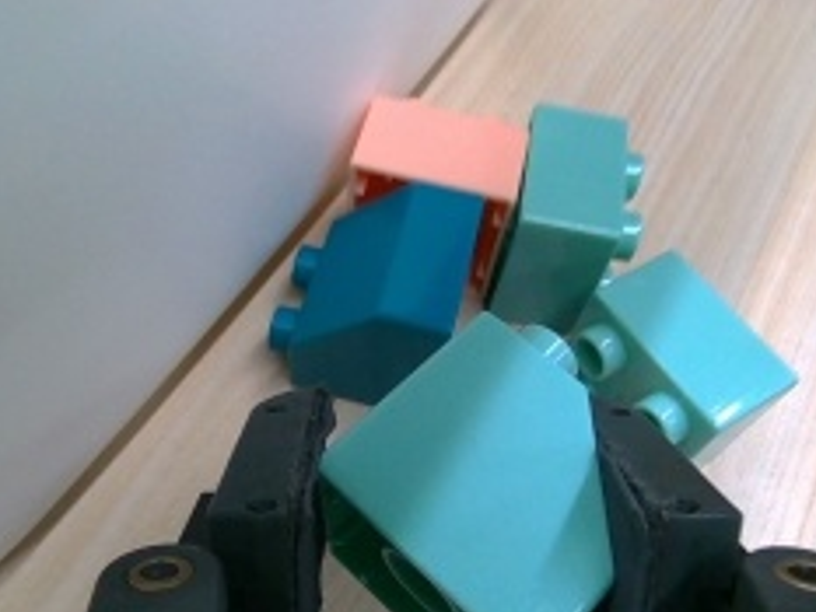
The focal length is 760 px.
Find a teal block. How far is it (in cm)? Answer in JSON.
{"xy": [464, 498], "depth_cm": 8.8}
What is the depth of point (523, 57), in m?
0.204
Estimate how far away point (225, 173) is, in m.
0.122
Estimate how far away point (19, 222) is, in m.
0.089
